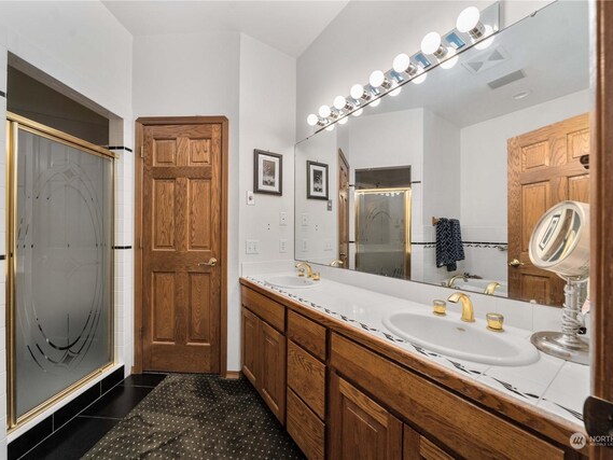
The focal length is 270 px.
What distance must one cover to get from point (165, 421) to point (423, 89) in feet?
7.71

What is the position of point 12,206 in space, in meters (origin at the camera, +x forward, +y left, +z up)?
(1.41, 1.53, 0.12)

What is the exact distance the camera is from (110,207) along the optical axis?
2.08 m

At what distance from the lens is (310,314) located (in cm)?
125

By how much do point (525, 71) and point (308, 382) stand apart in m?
1.54

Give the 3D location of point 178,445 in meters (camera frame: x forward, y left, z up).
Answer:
(1.44, 0.68, -1.14)

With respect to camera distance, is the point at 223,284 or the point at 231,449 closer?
the point at 231,449

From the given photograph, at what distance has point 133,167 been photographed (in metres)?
2.18

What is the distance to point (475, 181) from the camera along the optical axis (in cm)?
115

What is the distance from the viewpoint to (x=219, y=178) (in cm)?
220

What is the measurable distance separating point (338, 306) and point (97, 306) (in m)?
1.82

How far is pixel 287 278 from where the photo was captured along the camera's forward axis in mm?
2132

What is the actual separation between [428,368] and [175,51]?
2746mm

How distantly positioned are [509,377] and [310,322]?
0.76m

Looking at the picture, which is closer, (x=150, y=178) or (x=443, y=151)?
(x=443, y=151)

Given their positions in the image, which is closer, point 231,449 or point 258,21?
point 231,449

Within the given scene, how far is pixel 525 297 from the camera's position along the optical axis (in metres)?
1.01

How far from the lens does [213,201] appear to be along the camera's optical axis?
2189 millimetres

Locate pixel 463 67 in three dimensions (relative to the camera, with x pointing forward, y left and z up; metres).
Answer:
(1.21, -0.70, 0.72)

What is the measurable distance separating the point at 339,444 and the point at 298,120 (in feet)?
7.48

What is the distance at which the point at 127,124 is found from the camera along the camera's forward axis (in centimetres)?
215
